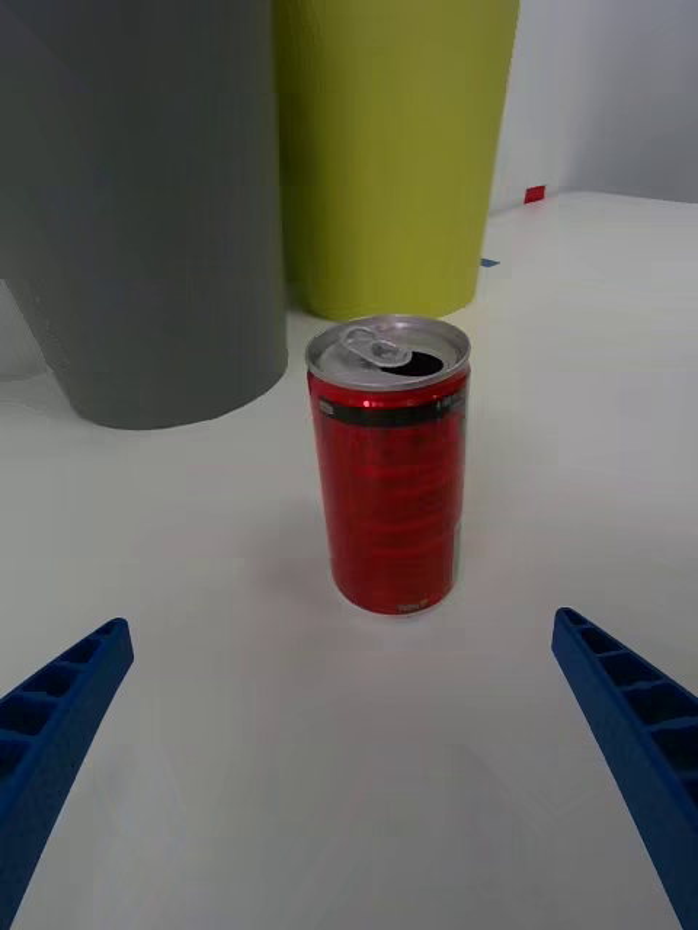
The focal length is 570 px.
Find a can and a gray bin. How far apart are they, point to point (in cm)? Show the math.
Can: pixel (388, 417), depth ≈ 16.6 cm
Gray bin: pixel (138, 185), depth ≈ 26.8 cm
Difference in the image plane ≈ 16.2 cm
Depth difference = 26.8 − 16.6 = 10.2 cm
Straight-line distance = √(difference in the image plane² + depth difference²) = √(16.2² + 10.2²) = 19.1 cm
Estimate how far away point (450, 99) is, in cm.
36.4
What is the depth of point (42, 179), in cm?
26.0
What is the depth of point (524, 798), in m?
0.157
